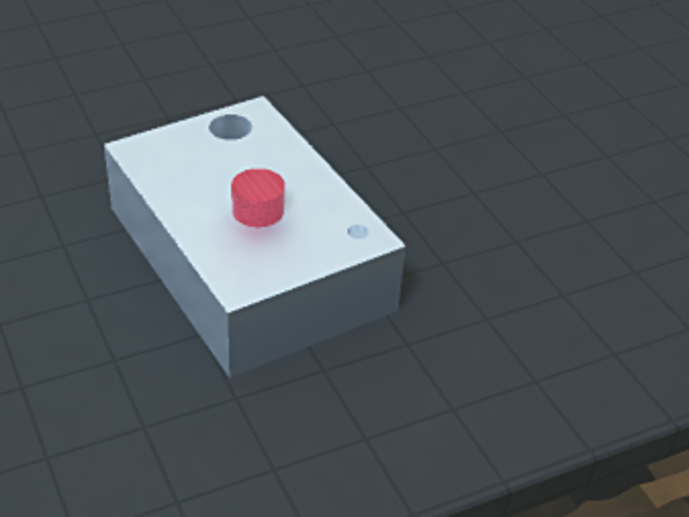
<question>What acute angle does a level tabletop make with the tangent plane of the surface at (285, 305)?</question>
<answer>90 deg</answer>
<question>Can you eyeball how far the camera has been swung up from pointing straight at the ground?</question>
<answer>48 deg</answer>
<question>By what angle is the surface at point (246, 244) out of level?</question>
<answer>0 deg</answer>
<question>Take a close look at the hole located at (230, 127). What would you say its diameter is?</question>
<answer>1.2 in</answer>
